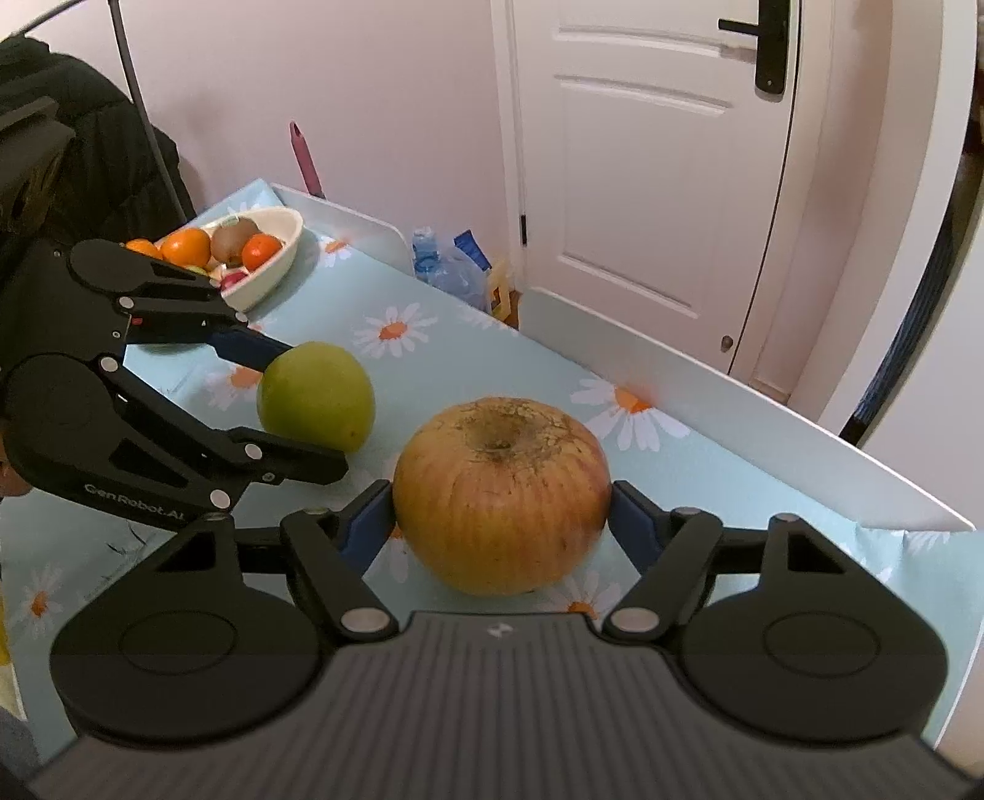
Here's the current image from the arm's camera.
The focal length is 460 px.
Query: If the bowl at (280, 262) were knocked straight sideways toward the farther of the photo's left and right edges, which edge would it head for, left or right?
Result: right
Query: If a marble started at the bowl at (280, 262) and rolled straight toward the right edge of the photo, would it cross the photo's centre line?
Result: yes
